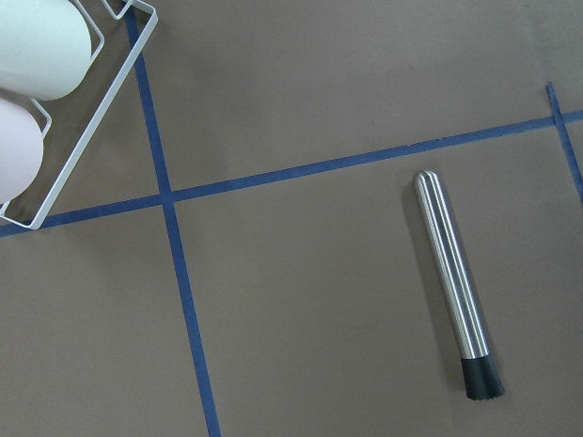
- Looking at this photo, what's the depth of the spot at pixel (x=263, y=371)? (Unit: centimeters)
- Estimated at 37.8 centimeters.
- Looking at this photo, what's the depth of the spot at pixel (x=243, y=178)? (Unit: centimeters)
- Estimated at 40.2 centimeters.
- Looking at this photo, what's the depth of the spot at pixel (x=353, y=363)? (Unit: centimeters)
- Estimated at 38.7 centimeters.
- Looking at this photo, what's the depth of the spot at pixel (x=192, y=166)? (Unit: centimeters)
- Estimated at 39.8 centimeters.
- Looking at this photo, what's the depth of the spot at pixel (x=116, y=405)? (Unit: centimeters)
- Estimated at 35.9 centimeters.
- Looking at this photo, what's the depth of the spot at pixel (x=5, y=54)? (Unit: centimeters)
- Estimated at 25.6 centimeters.
